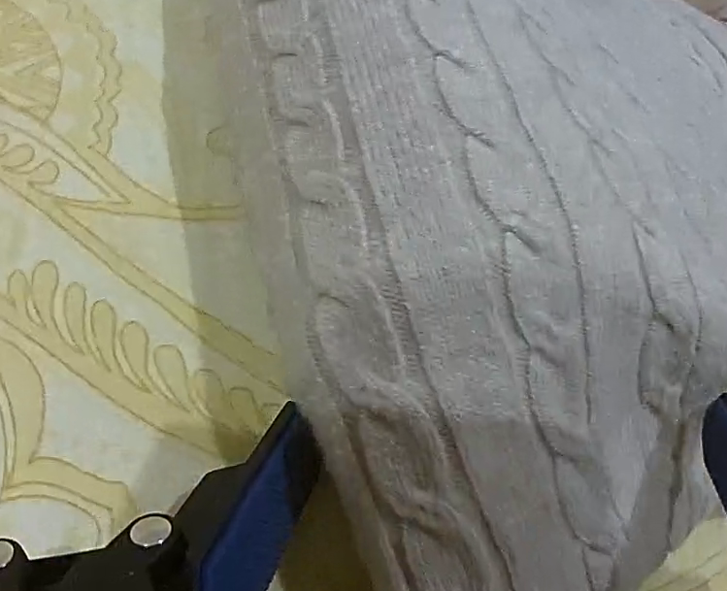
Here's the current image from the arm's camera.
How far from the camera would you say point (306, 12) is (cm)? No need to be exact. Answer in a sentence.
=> It's roughly 12 cm from the lens.
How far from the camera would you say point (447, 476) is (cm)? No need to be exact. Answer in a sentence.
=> It's roughly 9 cm from the lens.
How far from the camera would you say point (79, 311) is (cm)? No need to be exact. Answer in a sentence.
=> It's roughly 12 cm from the lens.
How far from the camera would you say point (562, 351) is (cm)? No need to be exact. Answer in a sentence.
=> It's roughly 10 cm from the lens.
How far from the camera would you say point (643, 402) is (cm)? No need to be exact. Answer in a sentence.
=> It's roughly 11 cm from the lens.
